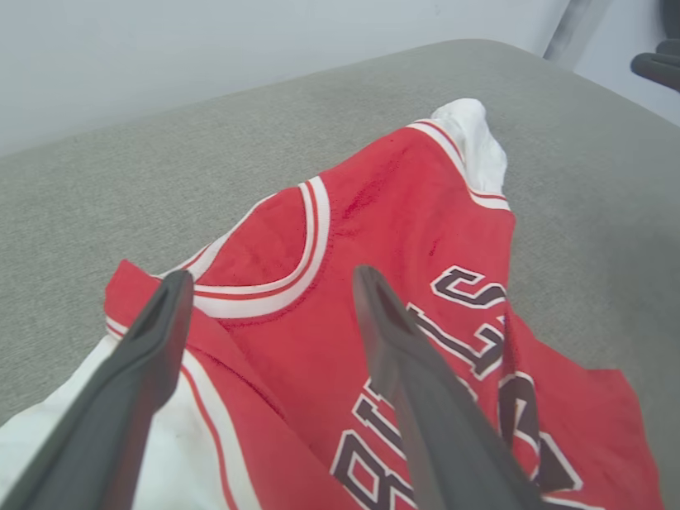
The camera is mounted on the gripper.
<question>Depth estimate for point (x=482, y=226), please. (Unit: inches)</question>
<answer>11.0 in.</answer>
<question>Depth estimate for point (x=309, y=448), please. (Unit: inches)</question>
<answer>7.9 in.</answer>
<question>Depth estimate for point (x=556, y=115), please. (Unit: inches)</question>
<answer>18.2 in.</answer>
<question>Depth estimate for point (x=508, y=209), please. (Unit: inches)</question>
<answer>12.3 in.</answer>
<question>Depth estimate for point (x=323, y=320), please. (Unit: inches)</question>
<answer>9.7 in.</answer>
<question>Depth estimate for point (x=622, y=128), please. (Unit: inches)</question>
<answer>18.5 in.</answer>
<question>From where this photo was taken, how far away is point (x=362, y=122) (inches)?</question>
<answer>15.8 in.</answer>
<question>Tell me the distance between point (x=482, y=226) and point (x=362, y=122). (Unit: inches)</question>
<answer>7.1 in.</answer>
